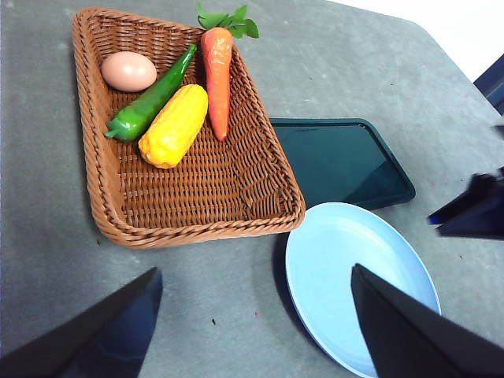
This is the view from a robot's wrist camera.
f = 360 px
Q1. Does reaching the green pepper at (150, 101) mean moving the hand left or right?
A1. left

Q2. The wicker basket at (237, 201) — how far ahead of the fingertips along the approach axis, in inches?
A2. approximately 10.6 inches

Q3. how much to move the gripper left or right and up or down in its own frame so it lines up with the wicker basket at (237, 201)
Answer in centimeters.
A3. 2.4 centimeters left and 8.3 centimeters down

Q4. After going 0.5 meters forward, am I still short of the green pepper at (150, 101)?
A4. no

